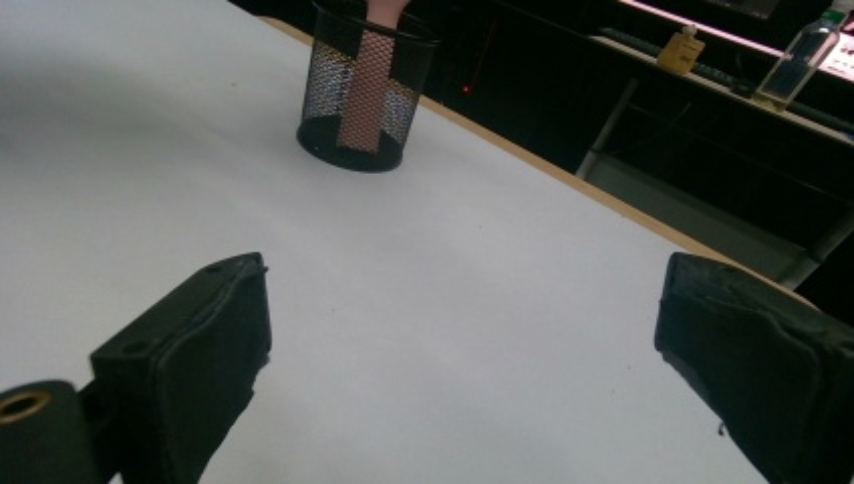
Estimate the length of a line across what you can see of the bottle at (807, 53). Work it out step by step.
Physical span: about 8.1 cm
Opposite edges: (792, 41), (820, 63)
Span in pixels = sqrt((820 - 792)^2 + (63 - 41)^2) = 36 px
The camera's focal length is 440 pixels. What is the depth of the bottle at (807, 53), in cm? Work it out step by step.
Distance from the camera = focal length * physical span / span in pixels = 440 * 8.1 / 36 = 99.0 cm
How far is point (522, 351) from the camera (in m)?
0.219
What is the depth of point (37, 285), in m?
0.164
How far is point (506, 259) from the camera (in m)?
0.284
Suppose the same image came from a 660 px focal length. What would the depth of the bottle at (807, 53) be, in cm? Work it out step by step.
Distance from the camera = focal length * physical span / span in pixels = 660 * 8.1 / 36 = 148.5 cm
